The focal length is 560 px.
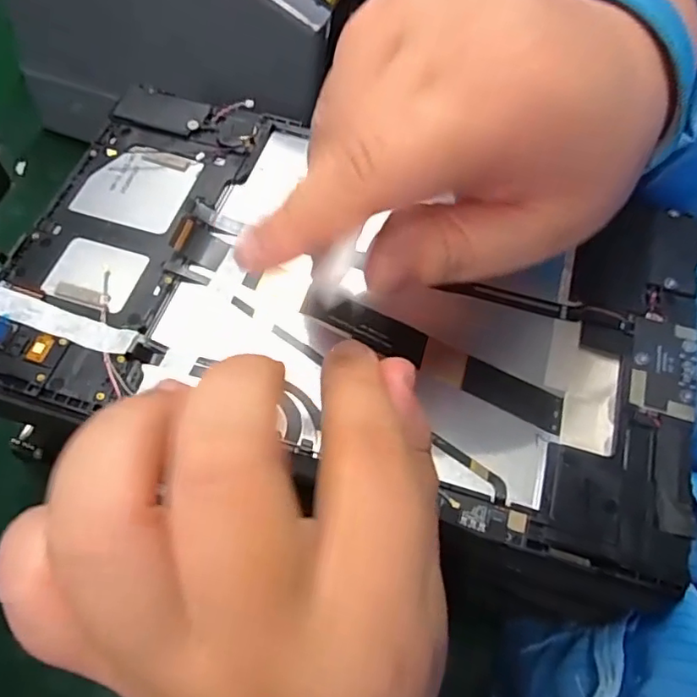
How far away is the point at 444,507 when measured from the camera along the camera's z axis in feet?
0.525

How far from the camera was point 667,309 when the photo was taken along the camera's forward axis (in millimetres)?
204

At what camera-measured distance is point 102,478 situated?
3.42 inches

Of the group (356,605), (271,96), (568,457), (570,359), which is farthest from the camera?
(271,96)

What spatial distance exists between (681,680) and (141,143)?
0.826 feet

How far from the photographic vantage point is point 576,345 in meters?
0.195

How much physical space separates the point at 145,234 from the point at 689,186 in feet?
0.729

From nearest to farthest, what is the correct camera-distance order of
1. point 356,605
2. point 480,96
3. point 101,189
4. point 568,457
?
point 356,605, point 480,96, point 568,457, point 101,189

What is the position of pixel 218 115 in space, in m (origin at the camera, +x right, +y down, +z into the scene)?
(-0.055, -0.095, 0.240)

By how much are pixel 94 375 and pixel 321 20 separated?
186 mm

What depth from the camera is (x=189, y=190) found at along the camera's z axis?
22.2 centimetres

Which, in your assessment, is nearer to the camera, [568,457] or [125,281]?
[568,457]

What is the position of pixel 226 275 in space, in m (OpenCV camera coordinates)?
(-0.044, -0.025, 0.201)

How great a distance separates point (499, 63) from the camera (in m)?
0.124

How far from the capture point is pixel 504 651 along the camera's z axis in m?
0.280

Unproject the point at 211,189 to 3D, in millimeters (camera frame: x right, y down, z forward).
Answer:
(-54, -61, 223)

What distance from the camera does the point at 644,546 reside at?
15.9 cm

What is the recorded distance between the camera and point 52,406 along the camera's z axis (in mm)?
172

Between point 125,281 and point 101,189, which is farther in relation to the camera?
point 101,189

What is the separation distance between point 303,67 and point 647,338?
7.69 inches

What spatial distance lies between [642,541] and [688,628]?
0.078 ft

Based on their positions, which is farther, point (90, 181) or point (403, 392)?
point (90, 181)

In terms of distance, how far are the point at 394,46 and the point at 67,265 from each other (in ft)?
0.436
